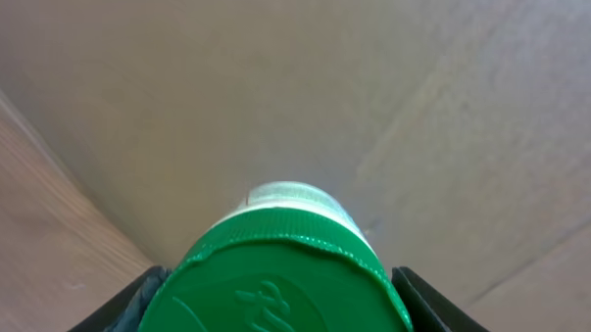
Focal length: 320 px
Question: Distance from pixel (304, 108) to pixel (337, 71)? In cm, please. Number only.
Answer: 4

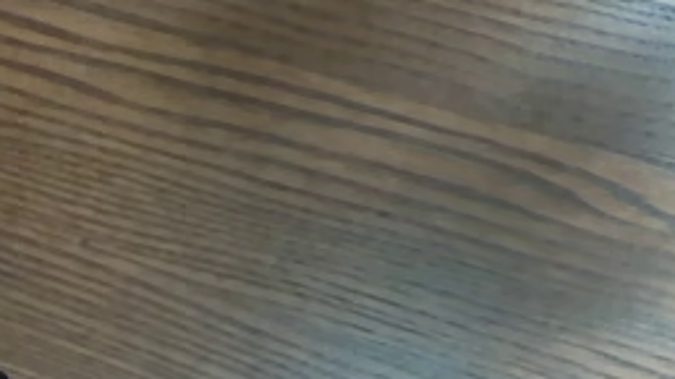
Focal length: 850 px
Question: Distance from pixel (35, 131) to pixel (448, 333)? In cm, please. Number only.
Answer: 13

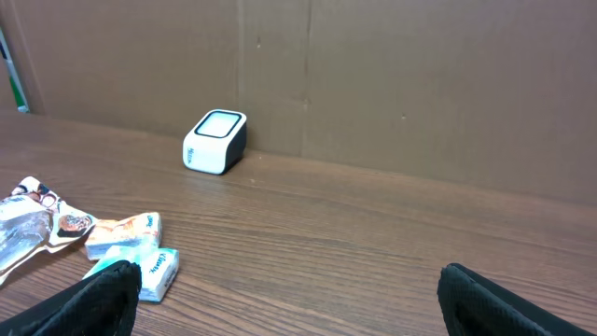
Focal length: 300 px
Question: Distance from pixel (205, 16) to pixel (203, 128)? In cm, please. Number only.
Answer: 23

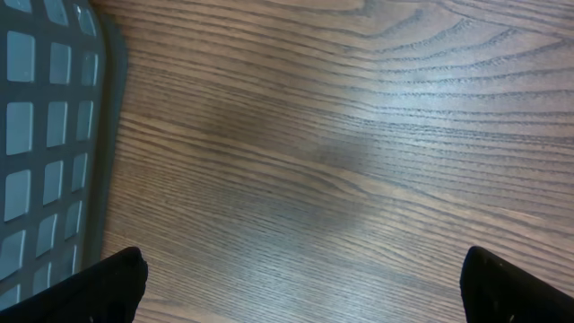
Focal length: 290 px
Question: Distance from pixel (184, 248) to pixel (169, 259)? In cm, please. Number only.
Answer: 2

